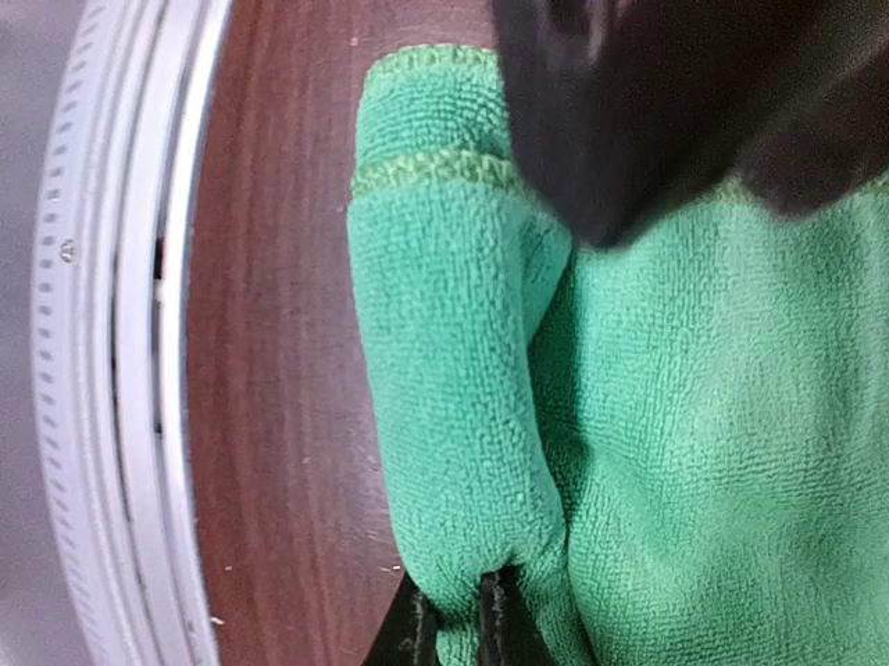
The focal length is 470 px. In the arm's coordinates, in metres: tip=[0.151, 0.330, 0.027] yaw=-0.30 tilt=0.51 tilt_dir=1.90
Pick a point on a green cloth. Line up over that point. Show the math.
Green cloth: at (646, 423)
Going straight down, the gripper lands at: (483, 543)
Gap right in the image ~ 0.038 m
Gap up in the image ~ 0.036 m
Image right, in the arm's axes = (cos(yaw), sin(yaw)) = (cos(-0.30), sin(-0.30)) = (0.955, -0.296)
Image up, in the arm's axes = (-sin(yaw), cos(yaw)) = (0.296, 0.955)
Move = gap right * image right + gap up * image up = 0.038 * (0.955, -0.296) + 0.036 * (0.296, 0.955) = (0.047, 0.023) m
Goal = tip + move = (0.151, 0.330) + (0.047, 0.023) = (0.198, 0.353) m
Length of the move = sqrt(0.047**2 + 0.023**2) = 0.052 m
Lined up to begin with (within 0.02 m)? 0.052 >= 0.02, so no
